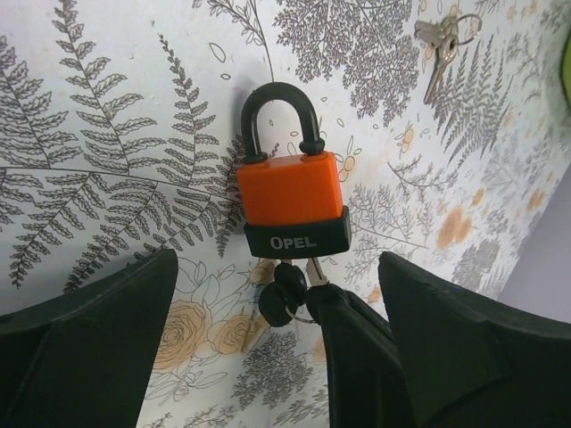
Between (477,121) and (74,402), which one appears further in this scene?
(477,121)

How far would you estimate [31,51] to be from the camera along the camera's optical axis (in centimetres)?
9.7

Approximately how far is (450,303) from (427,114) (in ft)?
0.627

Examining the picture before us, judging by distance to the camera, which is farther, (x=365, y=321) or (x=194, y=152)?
(x=365, y=321)

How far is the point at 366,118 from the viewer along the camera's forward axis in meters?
0.202

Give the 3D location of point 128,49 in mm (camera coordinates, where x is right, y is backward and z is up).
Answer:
(-49, -112, 54)

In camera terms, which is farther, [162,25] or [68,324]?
[162,25]

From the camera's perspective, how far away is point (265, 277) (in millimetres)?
197

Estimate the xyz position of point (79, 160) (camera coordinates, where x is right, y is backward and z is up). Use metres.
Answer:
(-0.066, -0.115, 0.019)

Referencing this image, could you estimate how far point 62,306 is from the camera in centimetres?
8.5

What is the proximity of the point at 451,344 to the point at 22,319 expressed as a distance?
10.0 centimetres

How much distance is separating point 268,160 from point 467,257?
363 mm

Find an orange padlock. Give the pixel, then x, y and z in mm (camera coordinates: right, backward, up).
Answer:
(290,189), at (5, -141, 11)

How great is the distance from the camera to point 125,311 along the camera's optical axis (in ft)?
0.342

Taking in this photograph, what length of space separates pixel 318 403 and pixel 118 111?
0.938 feet

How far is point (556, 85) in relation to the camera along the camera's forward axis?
0.397 meters

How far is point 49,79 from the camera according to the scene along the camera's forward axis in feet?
0.335

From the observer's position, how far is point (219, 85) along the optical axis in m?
0.137
